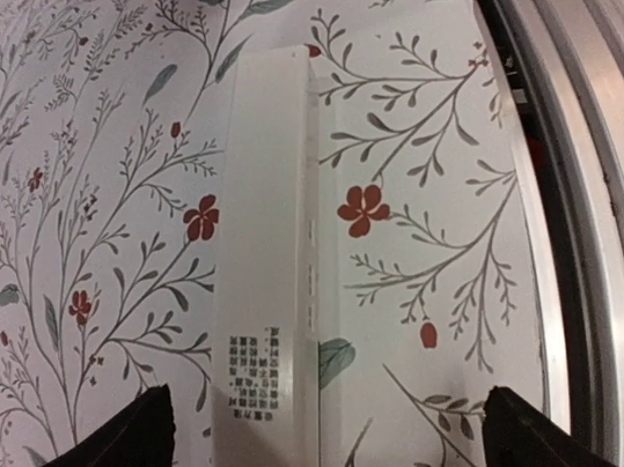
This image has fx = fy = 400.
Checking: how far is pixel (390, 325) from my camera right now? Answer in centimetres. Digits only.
12.5
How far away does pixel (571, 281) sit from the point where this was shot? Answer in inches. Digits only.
4.7
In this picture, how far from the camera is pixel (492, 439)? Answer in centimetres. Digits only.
8.6
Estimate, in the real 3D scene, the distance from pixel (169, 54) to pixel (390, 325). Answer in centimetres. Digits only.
17.1
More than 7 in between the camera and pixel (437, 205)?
No.
